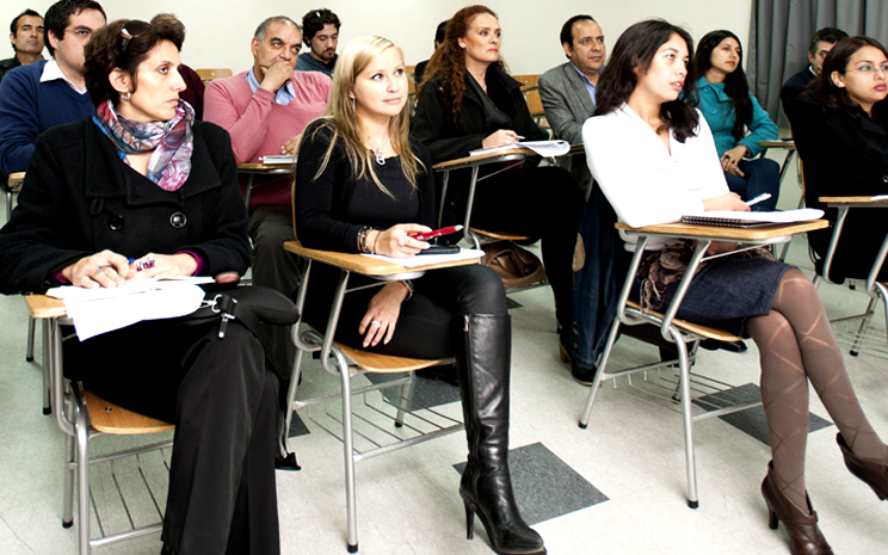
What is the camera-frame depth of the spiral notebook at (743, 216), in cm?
153.3
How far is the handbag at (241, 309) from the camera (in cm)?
128.0
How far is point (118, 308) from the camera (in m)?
1.108
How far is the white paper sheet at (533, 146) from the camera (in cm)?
232.2
